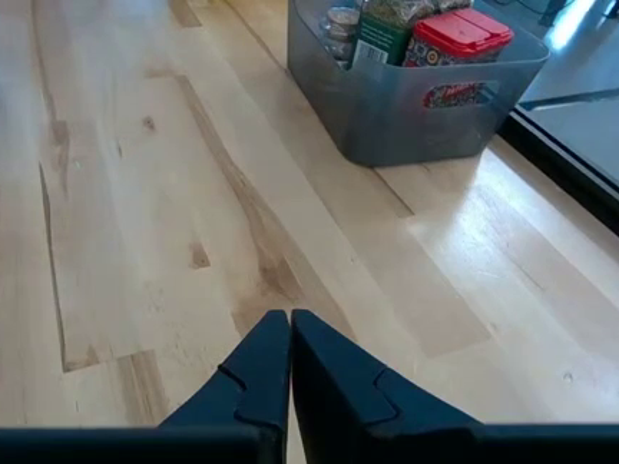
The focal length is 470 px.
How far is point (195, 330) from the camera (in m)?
0.245
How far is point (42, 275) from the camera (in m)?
0.262
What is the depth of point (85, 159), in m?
0.333
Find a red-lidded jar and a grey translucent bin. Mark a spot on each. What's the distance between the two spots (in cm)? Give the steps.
Red-lidded jar: at (459, 37), depth ≈ 31.2 cm
Grey translucent bin: at (389, 131), depth ≈ 32.3 cm
Difference across the image ≈ 7.5 cm
Depth difference = 32.3 − 31.2 = 1.1 cm
Distance = √(difference across the image² + depth difference²) = √(7.5² + 1.1²) = 7.6 cm
